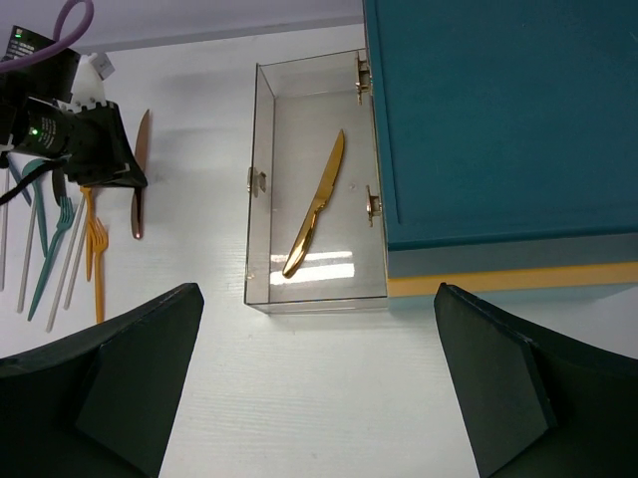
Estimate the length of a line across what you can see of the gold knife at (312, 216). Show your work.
Real size ≈ 20.0 cm
Endpoints: (288, 278), (344, 141)
Apparent size = √((344 - 288)² + (278 - 141)²) = 148 px
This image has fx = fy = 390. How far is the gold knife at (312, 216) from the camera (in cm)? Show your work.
Depth = focal length · real size / apparent size = 390 · 20.0 / 148 = 52.7 cm
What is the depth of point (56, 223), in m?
0.571
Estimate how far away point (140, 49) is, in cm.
66.6
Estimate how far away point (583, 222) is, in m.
0.221
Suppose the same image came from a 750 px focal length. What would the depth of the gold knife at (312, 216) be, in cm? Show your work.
Depth = focal length · real size / apparent size = 750 · 20.0 / 148 = 101.4 cm
